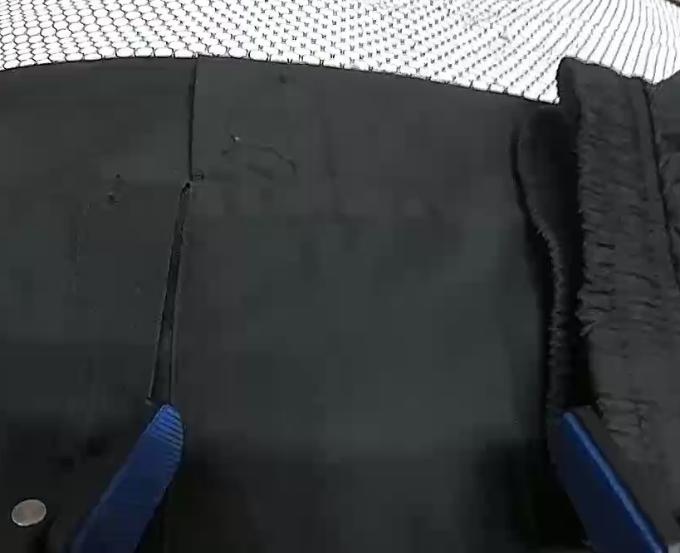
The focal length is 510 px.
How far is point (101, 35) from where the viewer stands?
0.264m

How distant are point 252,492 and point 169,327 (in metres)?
0.054

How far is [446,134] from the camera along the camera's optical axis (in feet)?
0.686

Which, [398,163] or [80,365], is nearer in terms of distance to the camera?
[80,365]

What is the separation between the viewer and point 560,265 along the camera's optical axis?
170mm

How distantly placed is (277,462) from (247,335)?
0.039m

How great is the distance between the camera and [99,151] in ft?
0.579

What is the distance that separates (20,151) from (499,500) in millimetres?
208

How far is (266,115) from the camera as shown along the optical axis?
19.7cm

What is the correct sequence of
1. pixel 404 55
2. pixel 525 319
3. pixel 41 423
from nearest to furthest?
1. pixel 41 423
2. pixel 525 319
3. pixel 404 55

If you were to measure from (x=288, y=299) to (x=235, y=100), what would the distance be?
93 mm

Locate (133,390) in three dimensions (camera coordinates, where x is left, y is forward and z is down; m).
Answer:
(0.058, 0.134, 0.032)

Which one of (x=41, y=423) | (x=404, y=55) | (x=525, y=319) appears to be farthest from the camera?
(x=404, y=55)

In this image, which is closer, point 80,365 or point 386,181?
point 80,365

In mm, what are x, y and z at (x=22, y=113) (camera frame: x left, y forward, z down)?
(135, 179, -68)

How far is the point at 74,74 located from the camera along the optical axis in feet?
0.643

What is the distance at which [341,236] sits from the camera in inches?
6.82

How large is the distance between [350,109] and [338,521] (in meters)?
0.157

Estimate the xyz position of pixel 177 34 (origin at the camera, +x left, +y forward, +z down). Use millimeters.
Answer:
(99, 272, -144)

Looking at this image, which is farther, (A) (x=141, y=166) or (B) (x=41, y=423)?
(A) (x=141, y=166)

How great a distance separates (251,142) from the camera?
18.9cm

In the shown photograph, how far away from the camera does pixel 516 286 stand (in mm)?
172

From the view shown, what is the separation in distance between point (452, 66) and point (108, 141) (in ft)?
0.712
